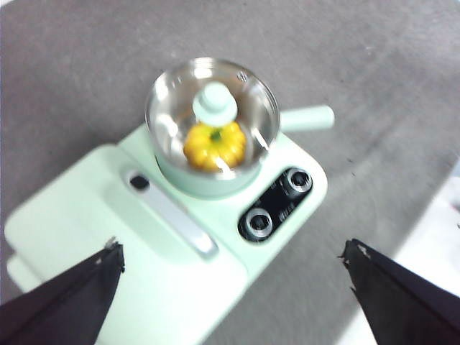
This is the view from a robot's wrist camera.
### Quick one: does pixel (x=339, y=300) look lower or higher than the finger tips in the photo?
In the photo, pixel (x=339, y=300) appears lower than the finger tips.

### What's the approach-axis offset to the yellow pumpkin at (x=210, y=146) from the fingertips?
28.1 centimetres ahead.

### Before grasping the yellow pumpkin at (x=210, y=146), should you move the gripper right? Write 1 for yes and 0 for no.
0

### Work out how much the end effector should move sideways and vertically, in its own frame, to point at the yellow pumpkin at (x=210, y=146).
You'd move 3.2 centimetres to the left and 3.9 centimetres down.

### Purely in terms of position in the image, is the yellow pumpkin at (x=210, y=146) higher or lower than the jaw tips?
In the image, the yellow pumpkin at (x=210, y=146) appears higher than the jaw tips.

